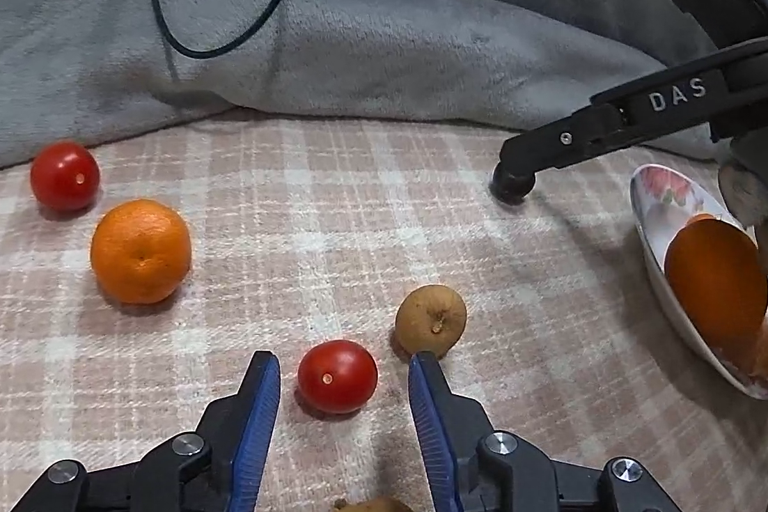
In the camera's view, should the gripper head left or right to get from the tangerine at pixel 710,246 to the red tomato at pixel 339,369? Left
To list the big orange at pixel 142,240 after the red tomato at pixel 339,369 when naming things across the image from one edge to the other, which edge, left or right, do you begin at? Right
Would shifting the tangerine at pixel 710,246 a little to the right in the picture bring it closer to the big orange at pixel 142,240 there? No
